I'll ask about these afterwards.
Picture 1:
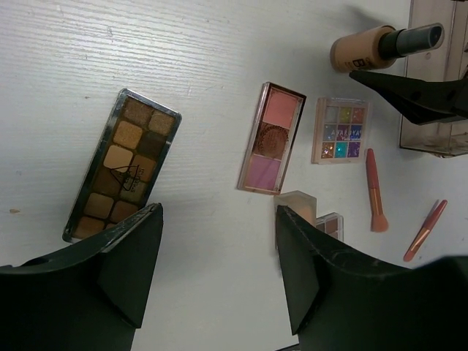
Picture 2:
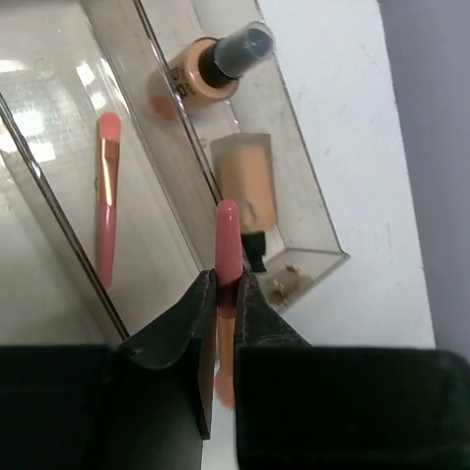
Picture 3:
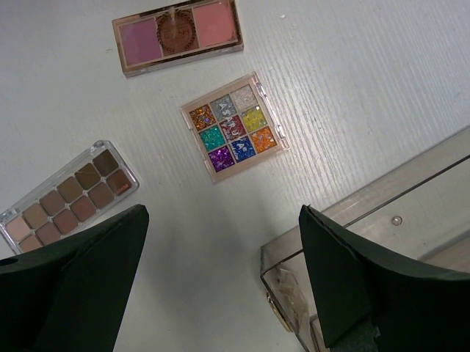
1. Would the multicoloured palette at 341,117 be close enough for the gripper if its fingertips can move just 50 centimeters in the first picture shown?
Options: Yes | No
Yes
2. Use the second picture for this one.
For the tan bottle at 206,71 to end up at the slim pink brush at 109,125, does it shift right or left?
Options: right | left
left
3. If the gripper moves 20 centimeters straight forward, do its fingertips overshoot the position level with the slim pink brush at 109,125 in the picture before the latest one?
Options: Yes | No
Yes
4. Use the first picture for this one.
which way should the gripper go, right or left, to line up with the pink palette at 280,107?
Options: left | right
right
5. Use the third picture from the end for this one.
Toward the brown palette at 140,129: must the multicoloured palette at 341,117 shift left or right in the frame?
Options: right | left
left
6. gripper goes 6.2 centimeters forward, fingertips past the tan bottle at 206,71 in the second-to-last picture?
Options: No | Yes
No
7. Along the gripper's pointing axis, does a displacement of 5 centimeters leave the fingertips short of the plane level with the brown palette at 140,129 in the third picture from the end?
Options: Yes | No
Yes
